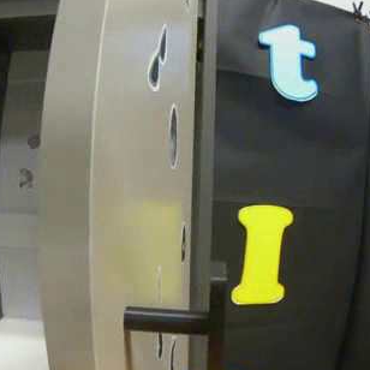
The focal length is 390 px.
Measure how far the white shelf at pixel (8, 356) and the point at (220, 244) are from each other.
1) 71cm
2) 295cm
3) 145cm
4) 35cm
1
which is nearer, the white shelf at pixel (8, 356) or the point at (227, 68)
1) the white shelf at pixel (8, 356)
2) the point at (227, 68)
1
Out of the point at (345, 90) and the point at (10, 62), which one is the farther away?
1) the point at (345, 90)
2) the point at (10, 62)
1
